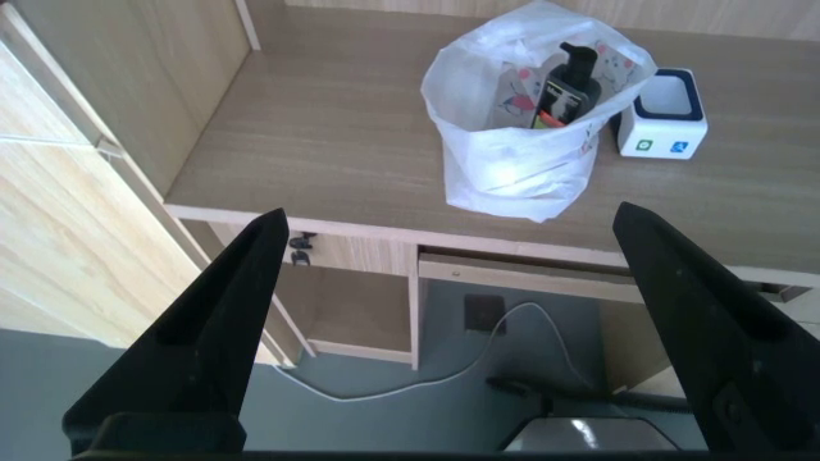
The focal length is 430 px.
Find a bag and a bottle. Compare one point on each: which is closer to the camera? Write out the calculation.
Bag: pixel (516, 167), depth ≈ 43.3 cm
Bottle: pixel (570, 94), depth ≈ 48.6 cm
Depths: 43.3 < 48.6
Answer: bag
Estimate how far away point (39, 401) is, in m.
1.043
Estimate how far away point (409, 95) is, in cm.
61.5
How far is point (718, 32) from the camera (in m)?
0.698
